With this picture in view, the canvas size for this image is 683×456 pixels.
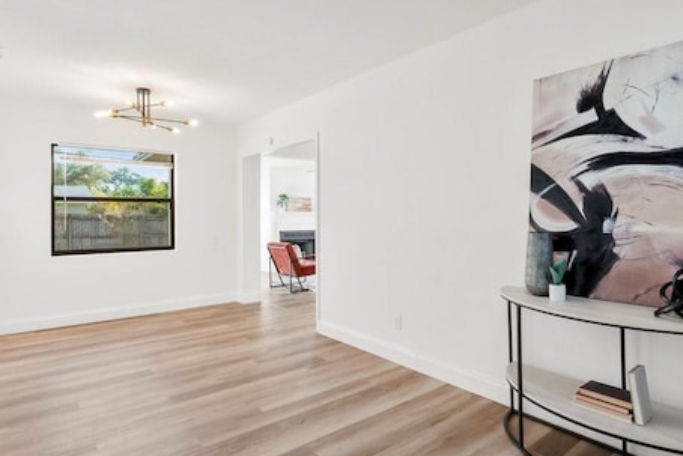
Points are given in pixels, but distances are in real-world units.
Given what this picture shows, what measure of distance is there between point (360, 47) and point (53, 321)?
4.45 meters

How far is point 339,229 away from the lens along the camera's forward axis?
14.0 feet

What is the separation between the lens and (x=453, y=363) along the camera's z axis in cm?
316

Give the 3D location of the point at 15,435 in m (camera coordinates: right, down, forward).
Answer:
(-1.87, 1.19, 2.55)

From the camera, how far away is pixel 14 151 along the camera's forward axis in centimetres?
466

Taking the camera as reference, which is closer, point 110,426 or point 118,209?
point 110,426

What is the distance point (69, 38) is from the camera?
3.13 metres

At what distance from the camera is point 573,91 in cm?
241

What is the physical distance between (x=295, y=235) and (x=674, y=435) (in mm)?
8514

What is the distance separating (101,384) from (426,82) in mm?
3368

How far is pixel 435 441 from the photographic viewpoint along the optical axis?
2.41 m

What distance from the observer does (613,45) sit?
227cm

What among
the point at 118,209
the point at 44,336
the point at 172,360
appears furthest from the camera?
the point at 118,209

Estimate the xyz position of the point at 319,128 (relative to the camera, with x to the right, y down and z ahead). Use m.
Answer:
(-0.22, -1.05, 4.51)

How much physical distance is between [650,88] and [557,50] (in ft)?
2.00

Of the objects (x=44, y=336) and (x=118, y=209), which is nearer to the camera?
(x=44, y=336)

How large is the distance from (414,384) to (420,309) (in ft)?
1.84

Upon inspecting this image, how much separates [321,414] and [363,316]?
1348 mm

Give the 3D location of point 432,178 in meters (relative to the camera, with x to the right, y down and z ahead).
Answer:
(0.70, -0.38, 3.27)

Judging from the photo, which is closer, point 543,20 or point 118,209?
point 543,20

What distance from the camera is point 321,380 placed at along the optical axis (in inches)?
130

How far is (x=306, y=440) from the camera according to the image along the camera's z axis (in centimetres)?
244

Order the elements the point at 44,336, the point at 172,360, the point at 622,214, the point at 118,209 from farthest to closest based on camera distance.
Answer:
the point at 118,209
the point at 44,336
the point at 172,360
the point at 622,214
